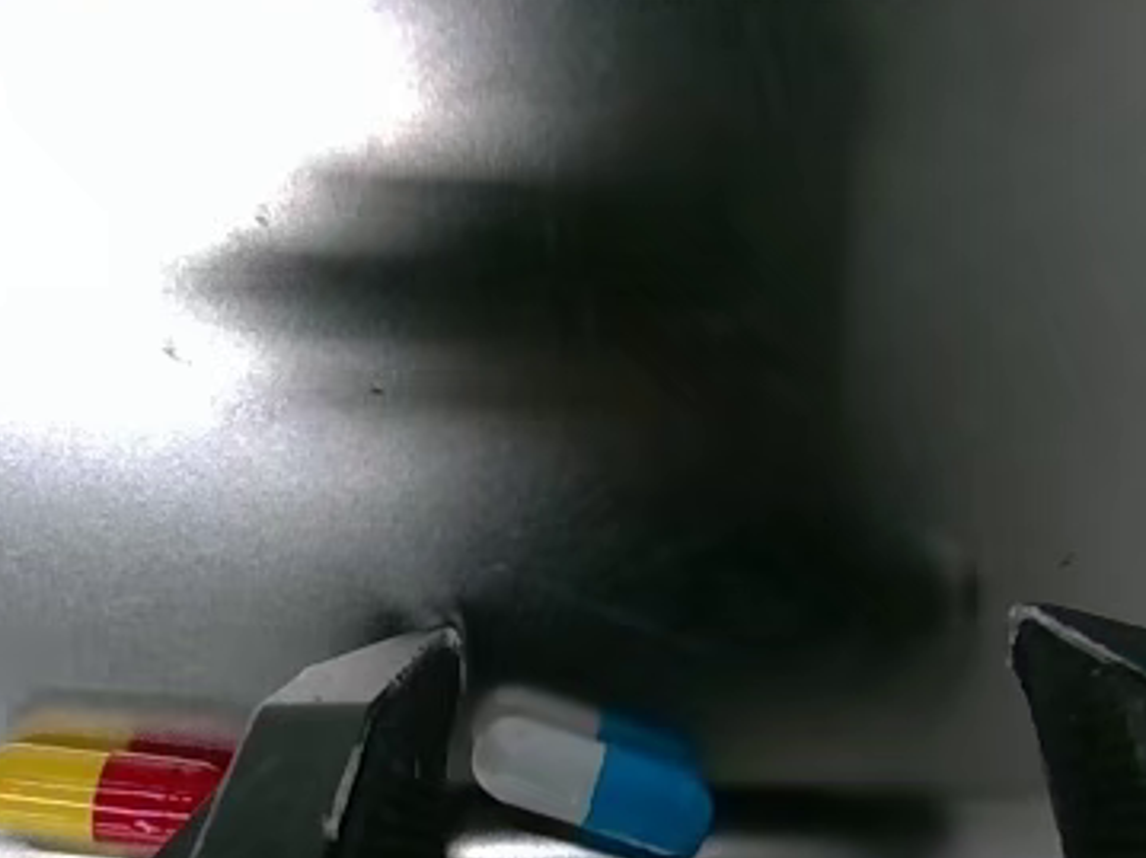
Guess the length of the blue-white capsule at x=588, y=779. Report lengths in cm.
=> 2.1 centimeters
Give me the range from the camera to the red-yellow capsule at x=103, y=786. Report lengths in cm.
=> 9.9 centimeters
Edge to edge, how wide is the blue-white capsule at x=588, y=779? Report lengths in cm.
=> 1.0 centimeters
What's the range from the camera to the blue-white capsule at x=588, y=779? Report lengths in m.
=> 0.103 meters
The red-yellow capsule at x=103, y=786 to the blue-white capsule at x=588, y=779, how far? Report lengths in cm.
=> 3.9 centimeters
